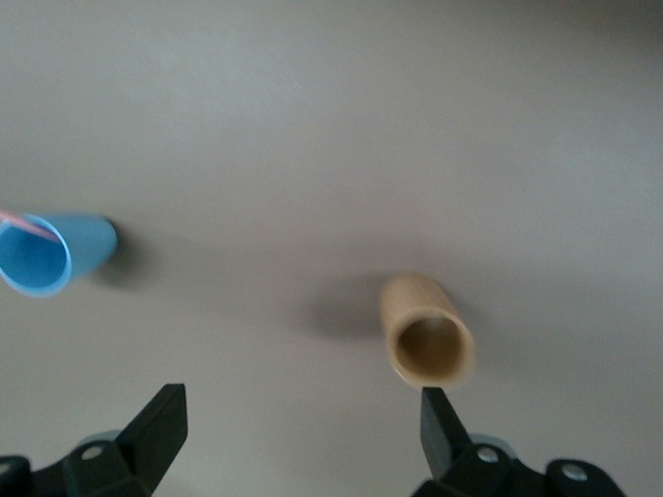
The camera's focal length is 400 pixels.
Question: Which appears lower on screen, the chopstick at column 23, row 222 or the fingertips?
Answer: the fingertips

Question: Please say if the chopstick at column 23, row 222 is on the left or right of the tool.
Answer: left

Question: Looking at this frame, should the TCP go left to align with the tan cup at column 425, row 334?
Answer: no

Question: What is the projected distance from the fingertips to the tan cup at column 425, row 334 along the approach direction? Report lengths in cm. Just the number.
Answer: 31.0

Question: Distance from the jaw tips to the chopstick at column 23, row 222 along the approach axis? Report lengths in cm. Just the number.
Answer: 24.4

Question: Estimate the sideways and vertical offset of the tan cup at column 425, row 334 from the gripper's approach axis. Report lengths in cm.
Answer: right 12.3; down 7.9

